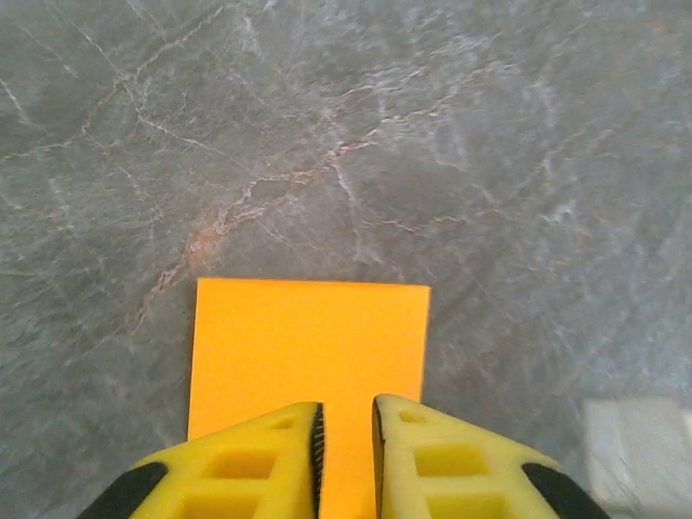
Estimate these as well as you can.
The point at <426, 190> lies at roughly 19.5cm from the camera.
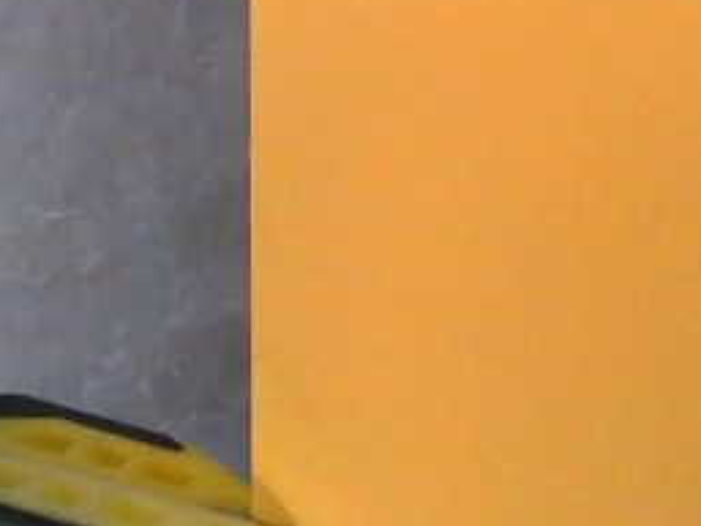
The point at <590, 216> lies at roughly 14.6cm from the camera.
